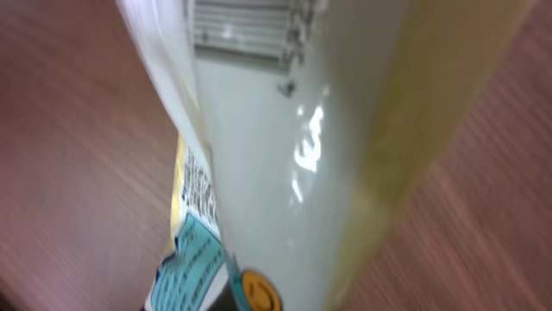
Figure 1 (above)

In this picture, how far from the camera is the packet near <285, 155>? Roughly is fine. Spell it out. two hundred seventeen millimetres
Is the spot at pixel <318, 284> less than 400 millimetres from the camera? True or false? true
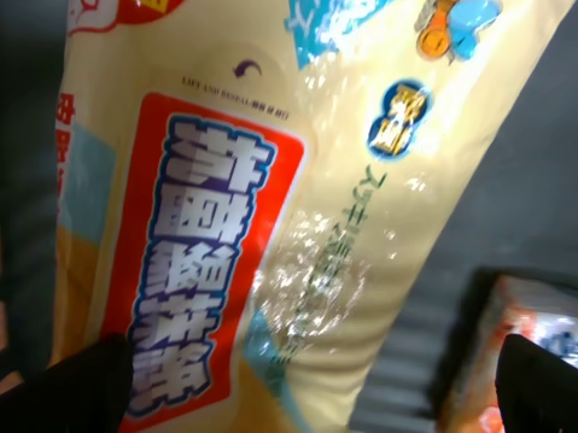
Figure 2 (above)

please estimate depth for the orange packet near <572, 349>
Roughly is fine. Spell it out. one hundred twenty-three millimetres
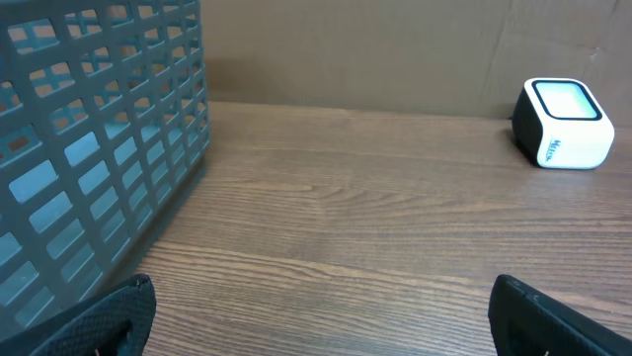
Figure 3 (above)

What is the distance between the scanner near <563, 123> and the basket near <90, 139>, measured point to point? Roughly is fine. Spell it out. five hundred twenty-three millimetres
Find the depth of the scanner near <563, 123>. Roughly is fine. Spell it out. four hundred nineteen millimetres
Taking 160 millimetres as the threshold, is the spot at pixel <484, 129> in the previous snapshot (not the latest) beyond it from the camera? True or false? false
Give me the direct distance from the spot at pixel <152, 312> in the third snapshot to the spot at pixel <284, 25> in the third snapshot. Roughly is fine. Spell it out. five hundred seventy-nine millimetres
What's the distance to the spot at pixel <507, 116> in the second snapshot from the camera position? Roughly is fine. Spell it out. one hundred twenty-two millimetres
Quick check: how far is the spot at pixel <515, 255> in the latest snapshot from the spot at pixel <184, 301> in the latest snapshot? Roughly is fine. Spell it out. three hundred seventeen millimetres
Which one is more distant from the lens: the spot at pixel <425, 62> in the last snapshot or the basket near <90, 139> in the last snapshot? the spot at pixel <425, 62> in the last snapshot
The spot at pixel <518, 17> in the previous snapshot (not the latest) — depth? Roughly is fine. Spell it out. one hundred three millimetres
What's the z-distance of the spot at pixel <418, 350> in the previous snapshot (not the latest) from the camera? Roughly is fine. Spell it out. one hundred fifty-four millimetres
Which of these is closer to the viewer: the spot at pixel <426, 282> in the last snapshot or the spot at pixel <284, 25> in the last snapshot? the spot at pixel <426, 282> in the last snapshot
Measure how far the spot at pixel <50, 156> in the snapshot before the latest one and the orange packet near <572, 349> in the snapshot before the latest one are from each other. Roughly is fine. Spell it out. one hundred eighty-seven millimetres
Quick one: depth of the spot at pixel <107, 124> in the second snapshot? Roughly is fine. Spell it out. eighty-two millimetres
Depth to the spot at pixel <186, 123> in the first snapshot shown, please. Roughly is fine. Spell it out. two hundred sixteen millimetres
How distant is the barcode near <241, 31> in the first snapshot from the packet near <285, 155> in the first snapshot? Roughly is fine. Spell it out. ninety-seven millimetres
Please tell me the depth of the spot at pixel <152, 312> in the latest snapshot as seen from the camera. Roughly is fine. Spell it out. eighty-eight millimetres
